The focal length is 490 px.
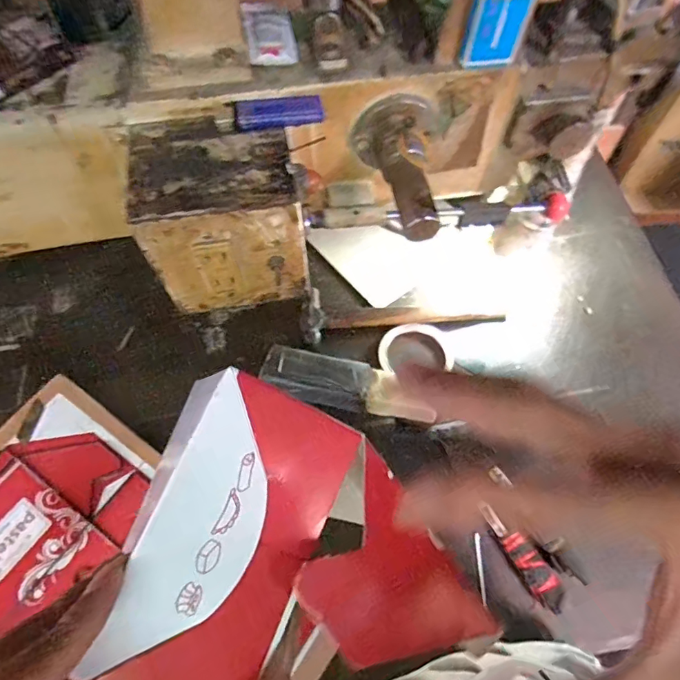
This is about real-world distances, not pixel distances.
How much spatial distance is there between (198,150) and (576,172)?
14.67 inches

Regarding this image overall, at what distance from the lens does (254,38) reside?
38.8 cm

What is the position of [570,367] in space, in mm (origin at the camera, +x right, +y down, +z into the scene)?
(299, 36, 631)

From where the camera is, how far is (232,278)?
0.407 m

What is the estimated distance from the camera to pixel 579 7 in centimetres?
39.7

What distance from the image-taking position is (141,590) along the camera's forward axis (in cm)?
17.3

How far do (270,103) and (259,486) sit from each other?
0.297m

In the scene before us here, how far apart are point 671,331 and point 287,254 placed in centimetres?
53.1

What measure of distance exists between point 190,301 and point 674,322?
2.005ft

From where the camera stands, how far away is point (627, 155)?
1735 mm

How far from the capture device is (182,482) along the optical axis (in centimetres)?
18.3

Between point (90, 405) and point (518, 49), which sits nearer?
point (518, 49)

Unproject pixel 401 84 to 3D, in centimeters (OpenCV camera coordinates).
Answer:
(4.8, -20.2, 38.4)

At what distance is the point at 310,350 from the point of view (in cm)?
61.5

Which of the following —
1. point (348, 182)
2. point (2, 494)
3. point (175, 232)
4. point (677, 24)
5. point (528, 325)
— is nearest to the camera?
point (175, 232)

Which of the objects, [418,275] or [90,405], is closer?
[90,405]

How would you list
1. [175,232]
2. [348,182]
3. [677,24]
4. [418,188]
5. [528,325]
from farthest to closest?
[677,24]
[528,325]
[348,182]
[418,188]
[175,232]

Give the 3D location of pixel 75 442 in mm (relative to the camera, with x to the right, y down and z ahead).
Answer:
(-303, 117, 556)

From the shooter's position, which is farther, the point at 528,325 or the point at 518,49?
the point at 528,325

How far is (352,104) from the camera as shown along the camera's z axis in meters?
0.396

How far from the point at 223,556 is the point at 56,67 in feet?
1.304

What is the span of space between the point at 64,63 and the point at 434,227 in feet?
1.046

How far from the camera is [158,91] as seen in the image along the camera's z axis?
366mm
